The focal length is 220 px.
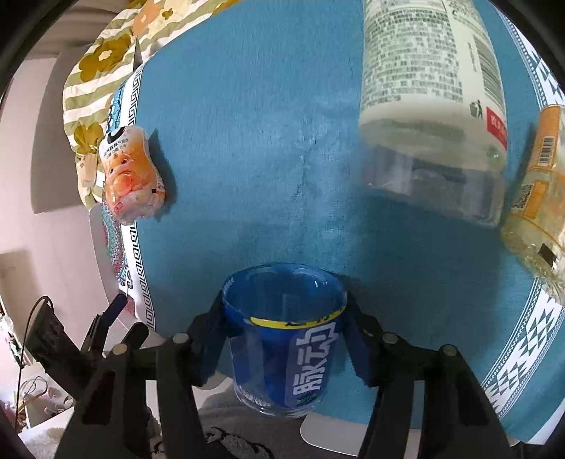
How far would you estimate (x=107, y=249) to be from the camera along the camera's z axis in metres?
0.287

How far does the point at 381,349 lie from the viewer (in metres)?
0.071

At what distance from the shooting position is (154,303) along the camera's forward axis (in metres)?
0.256

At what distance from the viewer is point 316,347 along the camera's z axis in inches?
3.39

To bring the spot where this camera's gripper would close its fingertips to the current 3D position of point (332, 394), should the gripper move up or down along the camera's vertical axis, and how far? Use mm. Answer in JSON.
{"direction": "down", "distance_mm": 97}

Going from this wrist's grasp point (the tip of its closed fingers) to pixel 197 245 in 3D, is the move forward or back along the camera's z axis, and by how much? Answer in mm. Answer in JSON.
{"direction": "forward", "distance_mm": 50}

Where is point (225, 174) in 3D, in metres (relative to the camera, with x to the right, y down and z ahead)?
(-0.042, -0.048, 0.148)

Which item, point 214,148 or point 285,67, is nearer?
point 285,67

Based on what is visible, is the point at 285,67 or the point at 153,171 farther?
the point at 153,171

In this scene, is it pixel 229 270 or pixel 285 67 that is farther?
pixel 229 270

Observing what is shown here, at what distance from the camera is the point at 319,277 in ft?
0.395

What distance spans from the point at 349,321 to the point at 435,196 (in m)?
0.078

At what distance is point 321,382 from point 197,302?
0.486 feet

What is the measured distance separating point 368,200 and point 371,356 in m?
0.078

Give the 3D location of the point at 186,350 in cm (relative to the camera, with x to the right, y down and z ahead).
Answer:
(-3.8, 4.3, 7.0)

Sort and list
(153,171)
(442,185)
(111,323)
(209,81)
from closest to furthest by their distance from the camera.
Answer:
(442,185) < (209,81) < (153,171) < (111,323)

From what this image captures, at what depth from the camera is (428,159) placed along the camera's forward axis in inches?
3.30

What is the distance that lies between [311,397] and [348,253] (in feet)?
0.284

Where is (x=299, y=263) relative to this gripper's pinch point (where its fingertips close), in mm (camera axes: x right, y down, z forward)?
(9, -22, 7)

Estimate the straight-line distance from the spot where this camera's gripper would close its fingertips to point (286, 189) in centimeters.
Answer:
6.8

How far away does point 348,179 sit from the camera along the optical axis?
0.111 m

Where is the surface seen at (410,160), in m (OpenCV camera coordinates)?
(0.065, -0.041, 0.091)

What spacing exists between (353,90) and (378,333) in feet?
0.408

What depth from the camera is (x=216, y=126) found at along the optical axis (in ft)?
0.466

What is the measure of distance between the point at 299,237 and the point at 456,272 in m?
0.099

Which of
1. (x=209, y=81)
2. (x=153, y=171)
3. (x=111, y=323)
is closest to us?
(x=209, y=81)

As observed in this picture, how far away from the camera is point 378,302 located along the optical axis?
11.9cm
